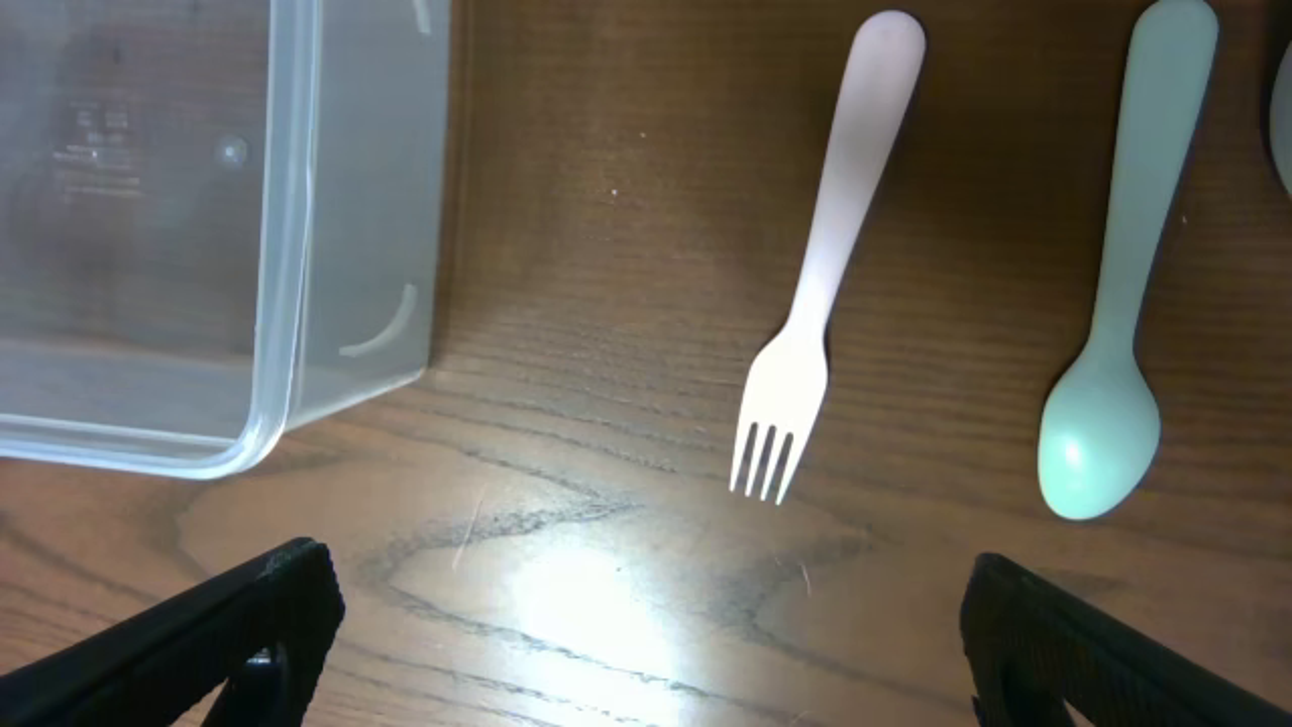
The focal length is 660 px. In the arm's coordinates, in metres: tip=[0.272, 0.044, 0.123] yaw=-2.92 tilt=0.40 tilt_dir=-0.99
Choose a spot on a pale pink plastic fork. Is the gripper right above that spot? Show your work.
Pale pink plastic fork: at (788, 380)
Where the gripper would land: (698, 440)
Offset right in the image ≈ 0.030 m
Offset up in the image ≈ 0.022 m
Image right, in the arm's axes = (cos(yaw), sin(yaw)) = (cos(-2.92), sin(-2.92)) = (-0.976, -0.220)
Image up, in the arm's axes = (-sin(yaw), cos(yaw)) = (0.220, -0.976)
Move = offset right · image right + offset up · image up = 0.030 · (-0.976, -0.220) + 0.022 · (0.220, -0.976) = (-0.024, -0.028) m
New position = tip + move = (0.272, 0.044) + (-0.024, -0.028) = (0.248, 0.016) m
Distance to move = √((-0.024)² + (-0.028)²) = 0.037 m
Lined up (within 0.02 m)? 0.037 ≥ 0.02, so no
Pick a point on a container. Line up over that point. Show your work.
Container: at (223, 124)
Where the gripper would land: (698, 440)
Offset right in the image ≈ -0.177 m
Offset up in the image ≈ 0.114 m
Image right, in the arm's axes = (cos(yaw), sin(yaw)) = (cos(-2.92), sin(-2.92)) = (-0.976, -0.220)
Image up, in the arm's axes = (-sin(yaw), cos(yaw)) = (0.220, -0.976)
Move = offset right · image right + offset up · image up = -0.177 · (-0.976, -0.220) + 0.114 · (0.220, -0.976) = (0.198, -0.072) m
New position = tip + move = (0.272, 0.044) + (0.198, -0.072) = (0.470, -0.028) m
Distance to move = √(0.198² + (-0.072)²) = 0.211 m
Lined up to begin with (within 0.02 m)? 0.211 ≥ 0.02, so no
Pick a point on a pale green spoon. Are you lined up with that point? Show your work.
Pale green spoon: at (1101, 423)
Where the gripper would land: (698, 440)
Offset right in the image ≈ 0.125 m
Offset up in the image ≈ 0.011 m
Image right, in the arm's axes = (cos(yaw), sin(yaw)) = (cos(-2.92), sin(-2.92)) = (-0.976, -0.220)
Image up, in the arm's axes = (-sin(yaw), cos(yaw)) = (0.220, -0.976)
Move = offset right · image right + offset up · image up = 0.125 · (-0.976, -0.220) + 0.011 · (0.220, -0.976) = (-0.120, -0.038) m
New position = tip + move = (0.272, 0.044) + (-0.120, -0.038) = (0.152, 0.006) m
Distance to move = √((-0.120)² + (-0.038)²) = 0.126 m
Lined up (within 0.02 m)? 0.126 ≥ 0.02, so no
